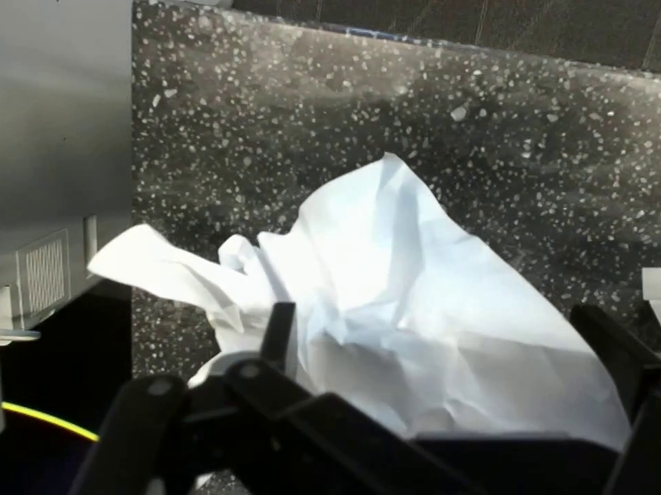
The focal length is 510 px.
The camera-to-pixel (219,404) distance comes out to 11 cm.
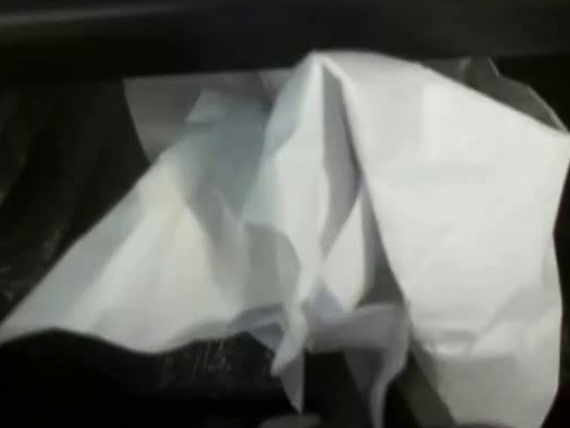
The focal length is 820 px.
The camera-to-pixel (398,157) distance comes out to 14 cm.
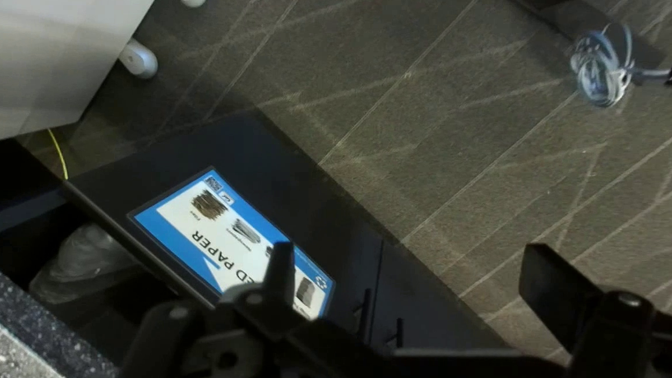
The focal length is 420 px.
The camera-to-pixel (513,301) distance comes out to 116 cm.
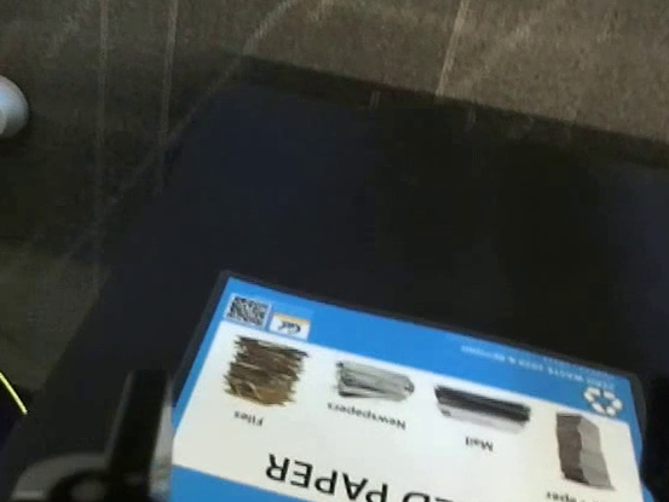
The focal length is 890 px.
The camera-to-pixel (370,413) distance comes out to 53 cm.
